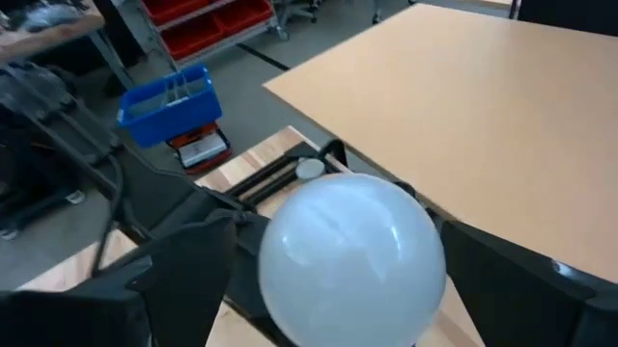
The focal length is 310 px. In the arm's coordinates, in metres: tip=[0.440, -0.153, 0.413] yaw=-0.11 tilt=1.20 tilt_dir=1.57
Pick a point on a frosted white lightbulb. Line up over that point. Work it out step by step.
Frosted white lightbulb: pixel (352, 255)
Spot straight below the gripper: (340, 228)
Gap right in the picture ≈ 0.004 m
Gap up in the picture ≈ -0.019 m
Picture right, in the arm's axes = (cos(yaw), sin(yaw)) = (cos(-0.11), sin(-0.11)) = (0.994, -0.110)
Picture up, in the arm's axes = (-sin(yaw), cos(yaw)) = (0.110, 0.994)
Move = gap right × picture right + gap up × picture up = 0.004 × (0.994, -0.110) + (-0.019) × (0.110, 0.994) = (0.002, -0.019) m
New position = tip + move = (0.440, -0.153) + (0.002, -0.019) = (0.442, -0.172) m
Length of the move = √(0.002² + (-0.019)²) = 0.019 m
Already lined up (within 0.02 m)? 0.019 < 0.02, so yes
